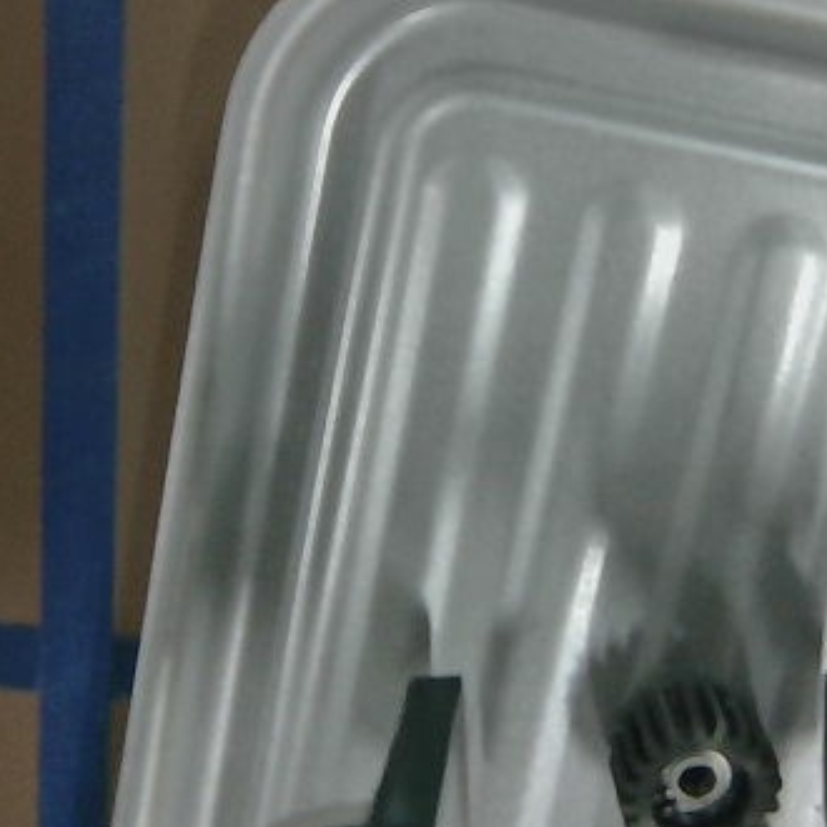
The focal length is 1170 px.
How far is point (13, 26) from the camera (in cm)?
14.6
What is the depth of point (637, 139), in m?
0.147
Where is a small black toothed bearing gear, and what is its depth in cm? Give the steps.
Pixel: (692, 753)
Opposite edges: (619, 797), (769, 747)
Apparent span = sqrt((769 - 619)**2 + (797 - 747)**2) = 158 px
Real span ~ 2.1 cm
Depth = focal length * real span / apparent span = 1170 * 2.1 / 158 = 15.6 cm
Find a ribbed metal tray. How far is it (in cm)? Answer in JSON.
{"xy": [660, 306], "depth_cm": 15.1}
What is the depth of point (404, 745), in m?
0.137
